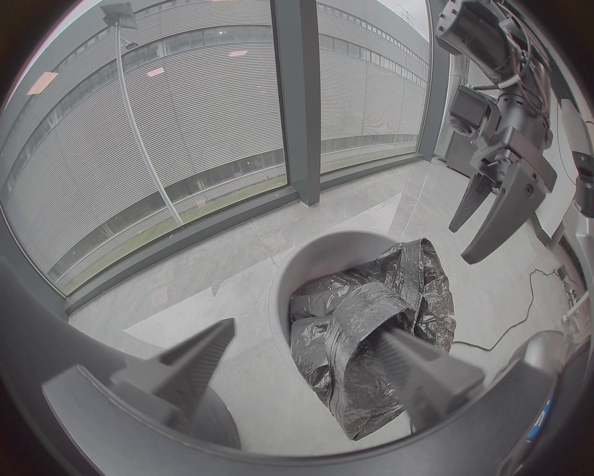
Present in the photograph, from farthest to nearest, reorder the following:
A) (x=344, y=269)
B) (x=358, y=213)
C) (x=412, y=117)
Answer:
(x=412, y=117)
(x=358, y=213)
(x=344, y=269)

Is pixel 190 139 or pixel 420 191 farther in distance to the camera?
pixel 420 191

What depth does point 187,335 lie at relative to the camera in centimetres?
34.7

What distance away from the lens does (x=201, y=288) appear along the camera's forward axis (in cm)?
44.8

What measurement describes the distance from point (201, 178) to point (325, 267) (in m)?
0.562

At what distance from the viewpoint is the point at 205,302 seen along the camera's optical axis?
415 millimetres

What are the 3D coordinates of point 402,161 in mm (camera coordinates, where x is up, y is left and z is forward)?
(632, -865, 1088)

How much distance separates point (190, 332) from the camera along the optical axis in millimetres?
349

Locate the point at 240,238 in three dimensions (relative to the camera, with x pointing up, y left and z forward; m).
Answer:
(0.001, 0.218, 0.601)

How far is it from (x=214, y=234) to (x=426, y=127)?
193.0cm

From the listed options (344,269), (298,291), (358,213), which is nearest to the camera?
(298,291)

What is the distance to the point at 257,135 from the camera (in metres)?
0.552

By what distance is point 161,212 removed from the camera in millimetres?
509

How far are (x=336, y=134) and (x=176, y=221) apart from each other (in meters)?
0.862

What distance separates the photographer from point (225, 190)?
2.038 ft

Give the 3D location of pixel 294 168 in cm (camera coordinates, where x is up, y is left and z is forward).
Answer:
(30.9, 1.2, 67.0)

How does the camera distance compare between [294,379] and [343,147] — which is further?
[343,147]

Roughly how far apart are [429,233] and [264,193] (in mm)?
756

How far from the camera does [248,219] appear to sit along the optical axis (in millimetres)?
676

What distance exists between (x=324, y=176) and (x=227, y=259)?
2.098 ft

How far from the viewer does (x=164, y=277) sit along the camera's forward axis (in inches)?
18.70

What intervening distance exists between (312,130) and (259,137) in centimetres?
21.4

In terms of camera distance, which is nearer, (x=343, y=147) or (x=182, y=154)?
(x=182, y=154)
